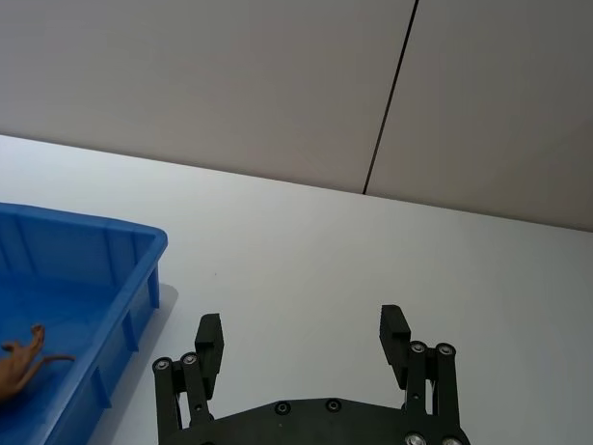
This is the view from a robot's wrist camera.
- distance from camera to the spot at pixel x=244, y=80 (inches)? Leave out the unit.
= 18.9
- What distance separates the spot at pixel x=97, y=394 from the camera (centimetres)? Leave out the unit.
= 23.8
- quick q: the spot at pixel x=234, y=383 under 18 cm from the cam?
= no
